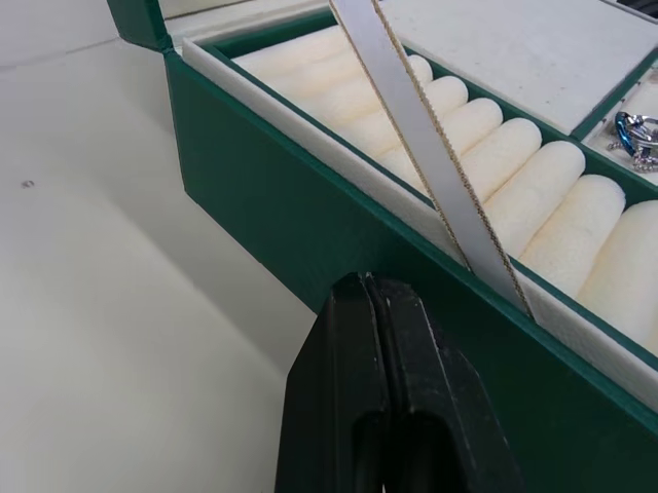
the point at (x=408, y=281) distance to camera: 8.9 centimeters
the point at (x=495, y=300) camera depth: 8.1 centimeters
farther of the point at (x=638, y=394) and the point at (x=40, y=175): The point at (x=40, y=175)
